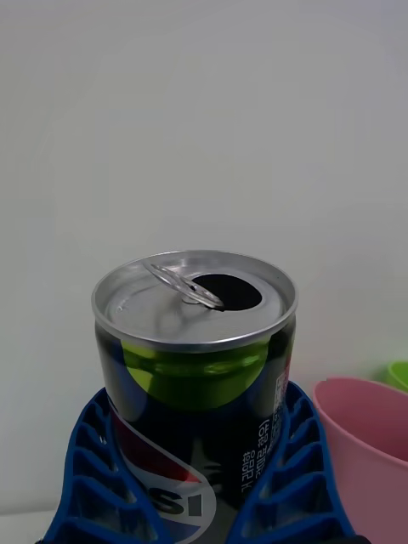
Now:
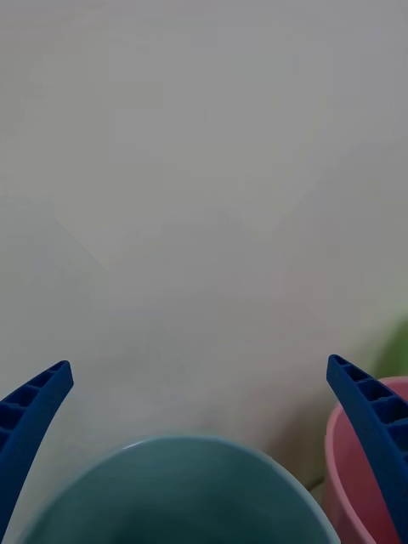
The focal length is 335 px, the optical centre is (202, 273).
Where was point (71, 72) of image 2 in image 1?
[238, 190]
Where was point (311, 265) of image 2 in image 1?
[323, 302]
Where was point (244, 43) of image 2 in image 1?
[307, 191]
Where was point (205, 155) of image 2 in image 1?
[280, 231]
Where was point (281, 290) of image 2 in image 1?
[304, 310]
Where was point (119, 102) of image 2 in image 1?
[252, 203]
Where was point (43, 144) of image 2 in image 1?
[220, 213]
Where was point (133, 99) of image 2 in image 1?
[257, 204]
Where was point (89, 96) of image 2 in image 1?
[242, 199]
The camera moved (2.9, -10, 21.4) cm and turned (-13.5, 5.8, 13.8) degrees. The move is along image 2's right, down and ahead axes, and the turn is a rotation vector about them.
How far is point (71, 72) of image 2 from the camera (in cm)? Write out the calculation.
In image 1: (238, 190)
Lens distortion: small
With the camera's turn undone = (238, 190) rotated by (13.5, -5.8, -13.8) degrees = (173, 98)
Disparity in x = 173 - 71 = 102 px
Pixels from centre = 173 - 202 = -29 px
Depth = (focal length * move right - pixels from centre * move ahead) / disparity = (335 * 2.9 - (-29) * 21.4) / 102 = (971.5 - (-620.6)) / 102 = 1592.1 / 102 = 15.6 cm
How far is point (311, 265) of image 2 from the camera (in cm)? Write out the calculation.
In image 1: (323, 302)
Lens distortion: small
With the camera's turn undone = (323, 302) rotated by (13.5, -5.8, -13.8) degrees = (282, 198)
Disparity in y = 198 - 265 = -67 px
Pixels from centre = 198 - 273 = -75 px
Depth = (focal length * move down - pixels from centre * move ahead) / disparity = (335 * (-10) - (-75) * 21.4) / (-67) = (-3350 - (-1605)) / (-67) = -1745 / (-67) = 26.0 cm
